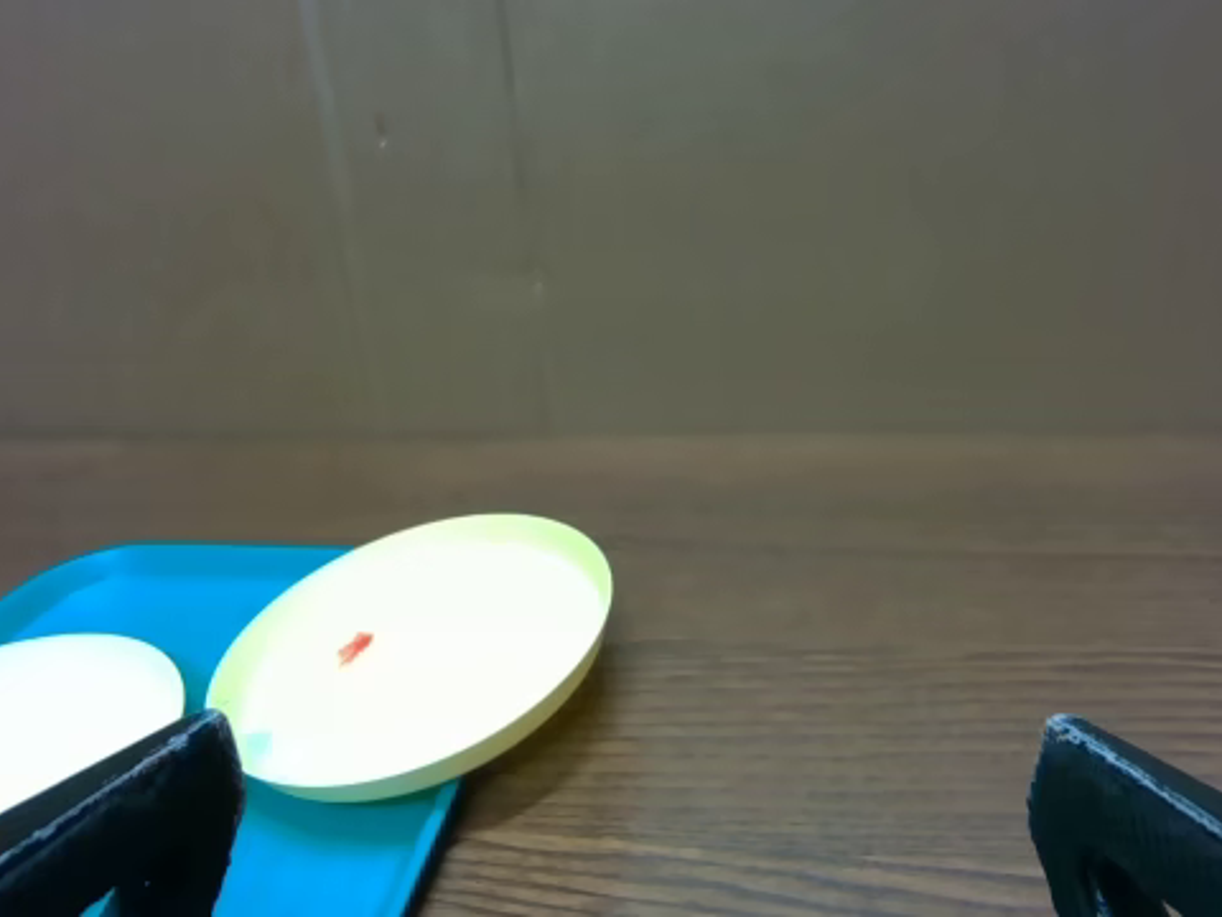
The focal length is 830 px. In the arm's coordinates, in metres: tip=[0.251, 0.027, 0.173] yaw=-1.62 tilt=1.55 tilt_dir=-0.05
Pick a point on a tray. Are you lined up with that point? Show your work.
Tray: pixel (324, 857)
Spot straight below the gripper: below the picture
Error right in the picture ≈ -0.127 m
Error up in the picture ≈ 0.137 m
Picture right, in the arm's axes = (cos(yaw), sin(yaw)) = (cos(-1.62), sin(-1.62)) = (-0.049, -0.999)
Picture up, in the arm's axes = (-sin(yaw), cos(yaw)) = (0.999, -0.049)
Move = error right × picture right + error up × picture up = -0.127 × (-0.049, -0.999) + 0.137 × (0.999, -0.049) = (0.143, 0.120) m
Target = tip + move = (0.251, 0.027) + (0.143, 0.120) = (0.394, 0.147) m
Length of the move = √(0.143² + 0.120²) = 0.187 m
Lined up (within 0.02 m)? 0.187 ≥ 0.02, so no
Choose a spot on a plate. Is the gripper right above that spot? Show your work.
Plate: pixel (421, 650)
Spot straight below the gripper: below the picture
Error right in the picture ≈ -0.114 m
Error up in the picture ≈ 0.245 m
Picture right, in the arm's axes = (cos(yaw), sin(yaw)) = (cos(-1.62), sin(-1.62)) = (-0.049, -0.999)
Picture up, in the arm's axes = (-sin(yaw), cos(yaw)) = (0.999, -0.049)
Move = error right × picture right + error up × picture up = -0.114 × (-0.049, -0.999) + 0.245 × (0.999, -0.049) = (0.250, 0.102) m
Target = tip + move = (0.251, 0.027) + (0.250, 0.102) = (0.501, 0.129) m
Length of the move = √(0.250² + 0.102²) = 0.270 m
Lined up (within 0.02 m)? 0.270 ≥ 0.02, so no
